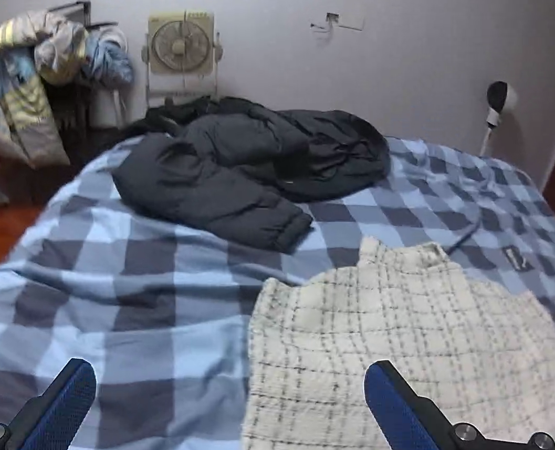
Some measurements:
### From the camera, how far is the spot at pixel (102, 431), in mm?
around 236 mm

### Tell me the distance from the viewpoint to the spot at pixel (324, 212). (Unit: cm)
around 63.1 cm

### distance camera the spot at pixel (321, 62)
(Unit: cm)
around 199.9 cm

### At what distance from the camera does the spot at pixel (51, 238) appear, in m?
around 0.456 m

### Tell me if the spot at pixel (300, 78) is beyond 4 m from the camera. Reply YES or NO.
NO

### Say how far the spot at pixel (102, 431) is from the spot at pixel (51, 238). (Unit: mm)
around 361 mm

